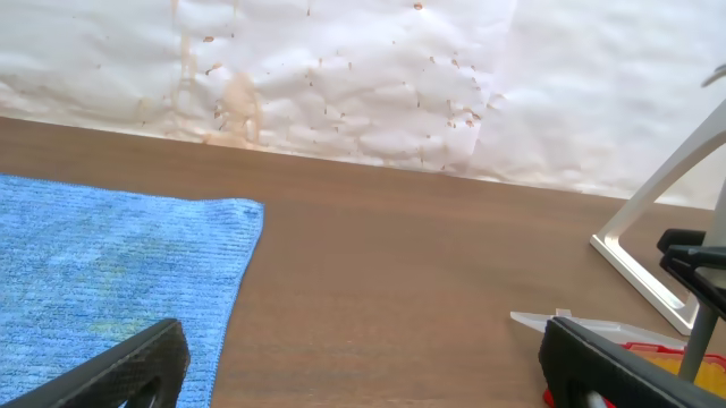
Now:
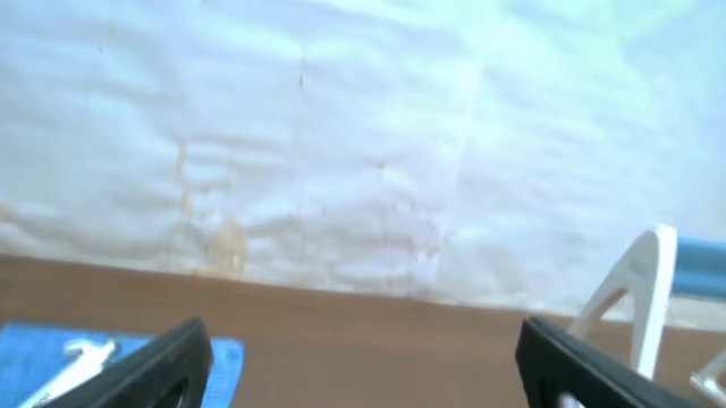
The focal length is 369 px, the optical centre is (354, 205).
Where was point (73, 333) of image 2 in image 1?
[75, 186]
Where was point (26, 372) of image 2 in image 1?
[23, 217]
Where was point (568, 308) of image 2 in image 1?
[622, 190]
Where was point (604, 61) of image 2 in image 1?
out of view
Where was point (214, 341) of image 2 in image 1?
[232, 199]
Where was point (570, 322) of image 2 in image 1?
[622, 204]
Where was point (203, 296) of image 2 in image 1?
[216, 161]
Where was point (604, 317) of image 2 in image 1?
[659, 200]
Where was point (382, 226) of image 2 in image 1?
[418, 85]
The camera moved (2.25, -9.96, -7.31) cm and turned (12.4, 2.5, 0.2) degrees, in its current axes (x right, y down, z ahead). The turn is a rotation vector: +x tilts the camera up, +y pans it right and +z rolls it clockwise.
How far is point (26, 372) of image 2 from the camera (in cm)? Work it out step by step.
In image 1: (23, 217)
Lens distortion: small
Corrected for the turn = (23, 217) rotated by (-12.4, -2.5, -0.2) degrees = (-19, 302)
Shift in y = 302 - 372 = -70 px
Pixels from centre = 302 - 205 = 97 px
Depth = (focal length · move down - pixels from centre · move ahead) / shift = (369 · (-9.96) - 97 · (-7.31)) / (-70) = (-3675.24 - (-709.07)) / (-70) = -2966.17 / (-70) = 42.4 cm
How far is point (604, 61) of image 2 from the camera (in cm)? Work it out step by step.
In image 1: out of view, so can't triangulate
Estimated depth ≈ 65.3 cm
